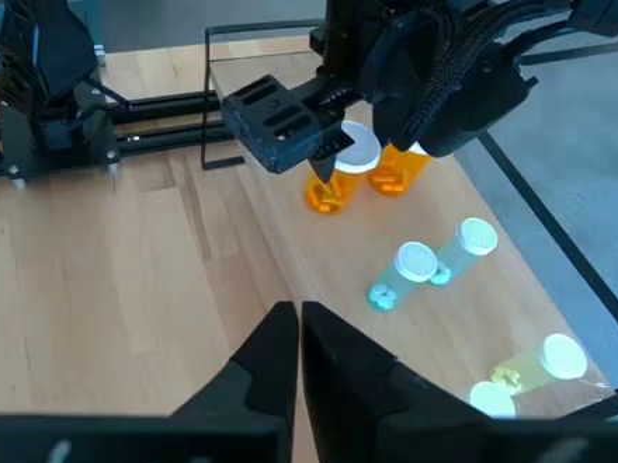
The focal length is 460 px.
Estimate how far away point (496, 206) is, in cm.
174.0
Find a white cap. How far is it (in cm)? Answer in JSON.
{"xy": [415, 257], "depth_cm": 30.0}
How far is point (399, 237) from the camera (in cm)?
37.9
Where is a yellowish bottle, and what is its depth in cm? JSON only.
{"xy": [327, 197], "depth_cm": 37.3}
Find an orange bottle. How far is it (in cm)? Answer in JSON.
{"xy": [389, 177], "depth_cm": 39.9}
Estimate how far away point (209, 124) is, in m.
0.582
